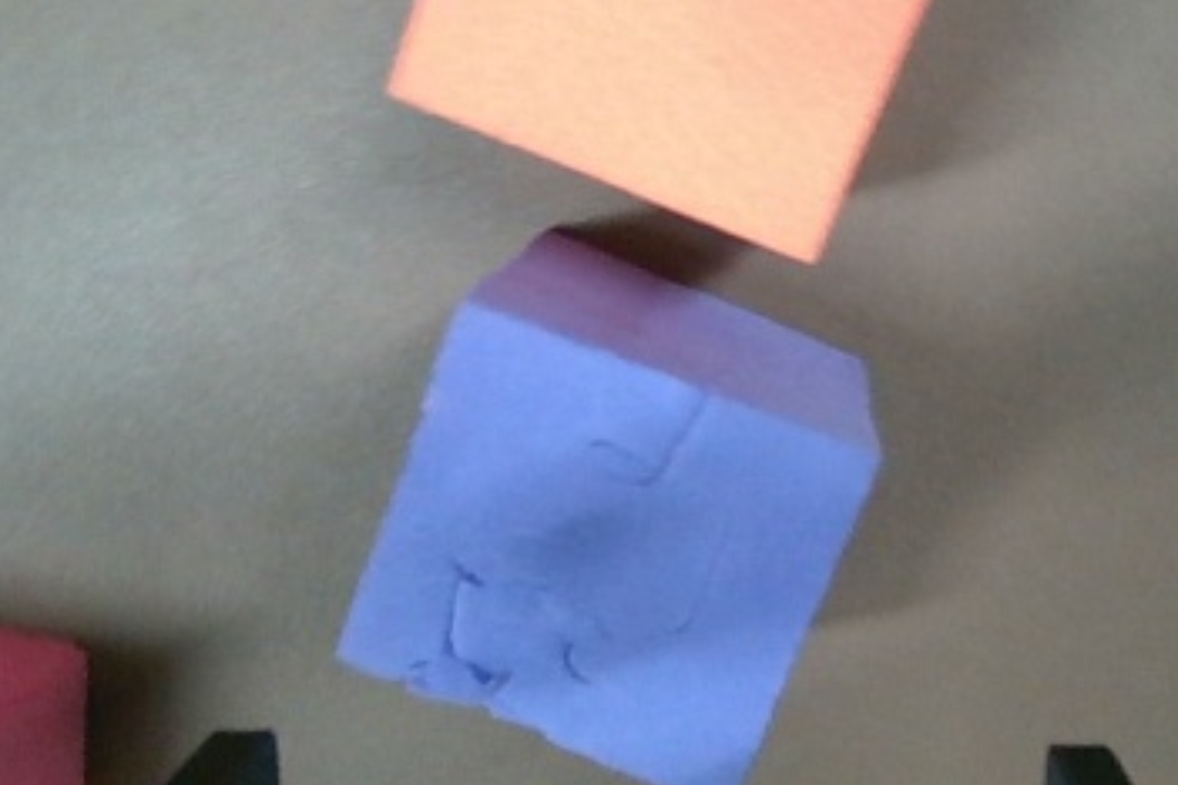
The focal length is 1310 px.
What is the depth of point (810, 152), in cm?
16.8
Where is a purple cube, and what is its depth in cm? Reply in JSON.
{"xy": [612, 535], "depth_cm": 18.1}
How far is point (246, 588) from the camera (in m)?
0.252
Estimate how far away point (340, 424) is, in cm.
24.4
